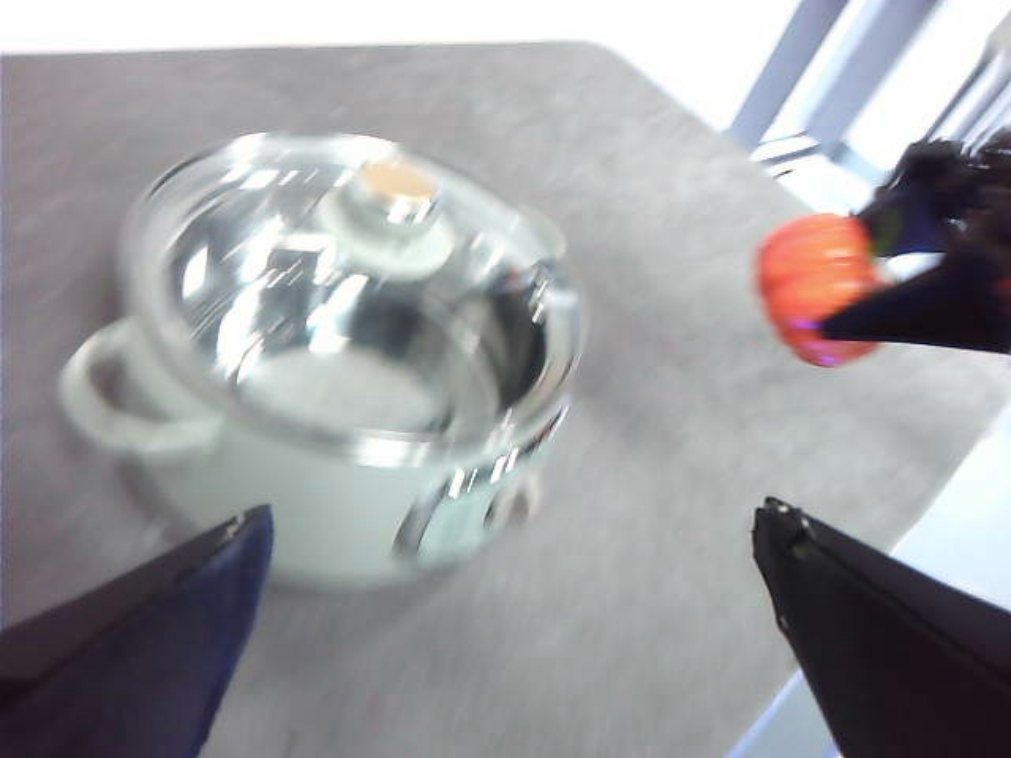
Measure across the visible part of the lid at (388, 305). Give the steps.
True size ~ 23.6 cm
Endpoints: (130, 218), (572, 367)
Apparent size = sqrt((572 - 130)**2 + (367 - 218)**2) = 466 px
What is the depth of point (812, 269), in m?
0.33
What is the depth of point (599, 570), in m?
0.47
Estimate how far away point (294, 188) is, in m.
0.43
